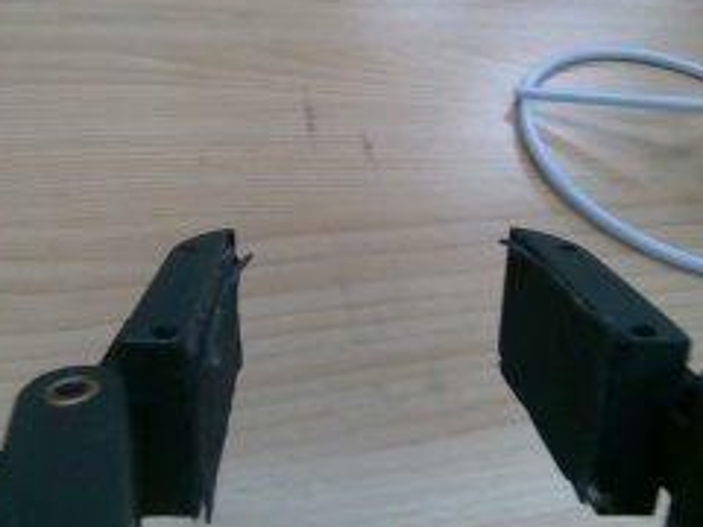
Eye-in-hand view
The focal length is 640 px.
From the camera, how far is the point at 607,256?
Approx. 227 mm

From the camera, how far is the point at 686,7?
Approx. 353 mm

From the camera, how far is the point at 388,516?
Approx. 158 mm

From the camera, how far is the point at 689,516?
Approx. 70 mm

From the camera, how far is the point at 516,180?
Approx. 243 mm

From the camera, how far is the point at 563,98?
Approx. 272 mm

